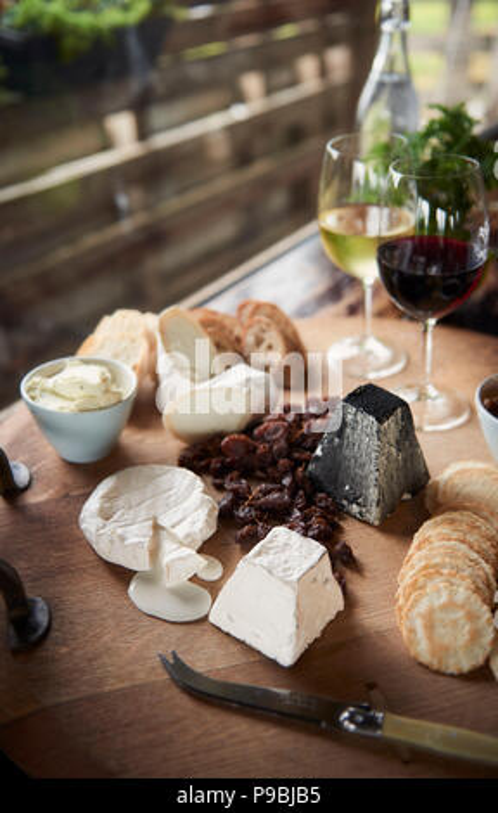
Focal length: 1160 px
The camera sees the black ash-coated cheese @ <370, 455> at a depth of 76.1 centimeters.
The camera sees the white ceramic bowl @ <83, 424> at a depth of 81.3 centimeters.
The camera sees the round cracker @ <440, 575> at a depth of 68.4 centimeters.
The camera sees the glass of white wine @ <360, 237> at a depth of 89.1 centimeters.
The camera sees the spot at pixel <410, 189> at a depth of 80.9 centimeters.
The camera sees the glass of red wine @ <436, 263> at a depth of 80.7 centimeters.
